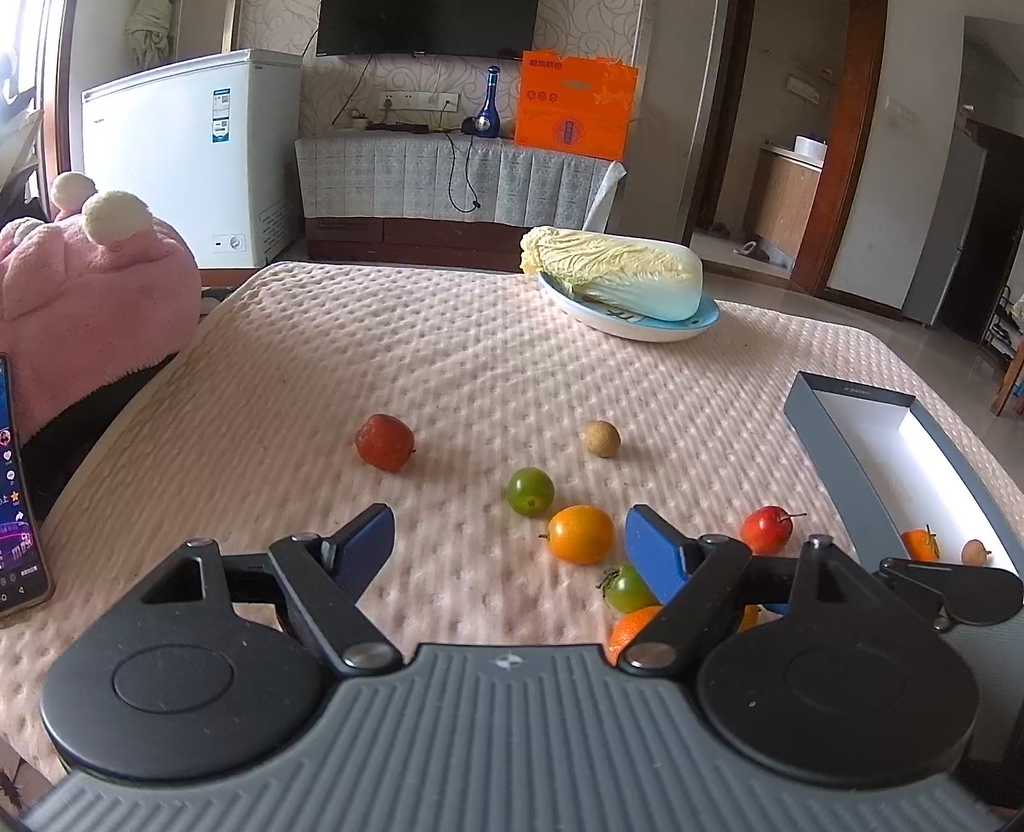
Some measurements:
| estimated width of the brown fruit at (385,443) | 3.3 centimetres |
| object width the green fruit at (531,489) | 2.6 centimetres |
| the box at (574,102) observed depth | 142.3 centimetres |
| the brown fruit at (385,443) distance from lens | 26.5 centimetres |
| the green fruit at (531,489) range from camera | 25.5 centimetres |
